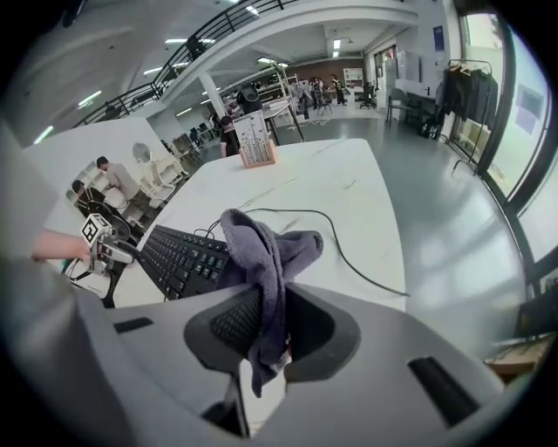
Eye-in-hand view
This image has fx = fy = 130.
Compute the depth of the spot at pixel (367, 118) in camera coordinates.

~2.47 metres.

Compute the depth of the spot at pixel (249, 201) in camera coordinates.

~0.28 metres.

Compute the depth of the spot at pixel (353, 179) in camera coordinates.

~0.23 metres.

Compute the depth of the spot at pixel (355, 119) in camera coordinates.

~2.54 metres.

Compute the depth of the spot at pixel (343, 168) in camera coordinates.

~0.26 metres.

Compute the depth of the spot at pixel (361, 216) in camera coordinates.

~0.18 metres.

